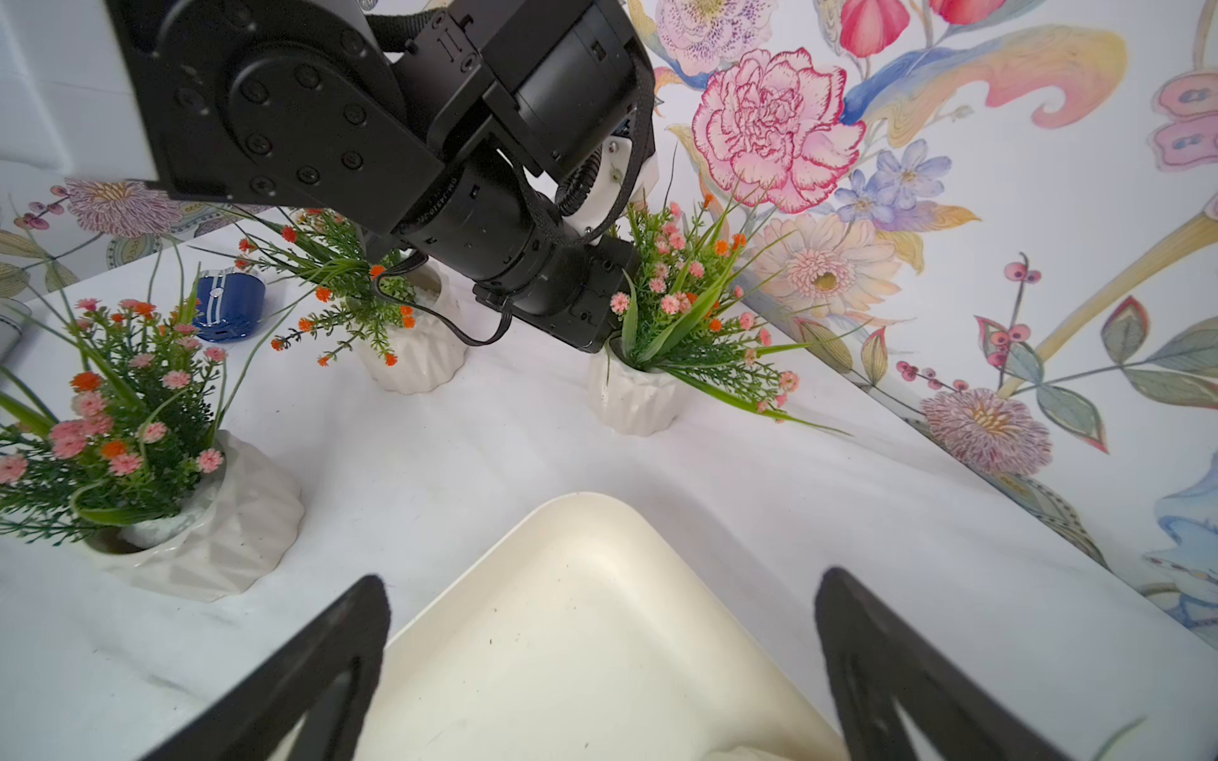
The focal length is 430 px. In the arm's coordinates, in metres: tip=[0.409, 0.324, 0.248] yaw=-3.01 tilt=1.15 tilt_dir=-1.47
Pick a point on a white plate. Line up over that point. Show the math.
White plate: pixel (577, 651)
Spot straight below the gripper: (565, 690)
Error right in the image ≈ 0.007 m
Error up in the image ≈ 0.020 m
Image right, in the arm's axes = (cos(yaw), sin(yaw)) = (cos(-3.01), sin(-3.01)) = (-0.991, -0.131)
Image up, in the arm's axes = (-sin(yaw), cos(yaw)) = (0.131, -0.991)
Move = error right × image right + error up × image up = 0.007 × (-0.991, -0.131) + 0.020 × (0.131, -0.991) = (-0.004, -0.021) m
Goal = tip + move = (0.409, 0.324) + (-0.004, -0.021) = (0.405, 0.303) m
Length of the move = √((-0.004)² + (-0.021)²) = 0.021 m
Lined up to begin with (within 0.02 m)? 0.021 ≥ 0.02, so no
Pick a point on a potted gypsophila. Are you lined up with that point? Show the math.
Potted gypsophila: pixel (133, 479)
Spot straight below the gripper: (565, 690)
Error right in the image ≈ -0.213 m
Error up in the image ≈ 0.065 m
Image right, in the arm's axes = (cos(yaw), sin(yaw)) = (cos(-3.01), sin(-3.01)) = (-0.991, -0.131)
Image up, in the arm's axes = (-sin(yaw), cos(yaw)) = (0.131, -0.991)
Move = error right × image right + error up × image up = -0.213 × (-0.991, -0.131) + 0.065 × (0.131, -0.991) = (0.220, -0.037) m
Goal = tip + move = (0.409, 0.324) + (0.220, -0.037) = (0.629, 0.287) m
Length of the move = √(0.220² + (-0.037)²) = 0.223 m
Lined up (within 0.02 m)? 0.223 ≥ 0.02, so no
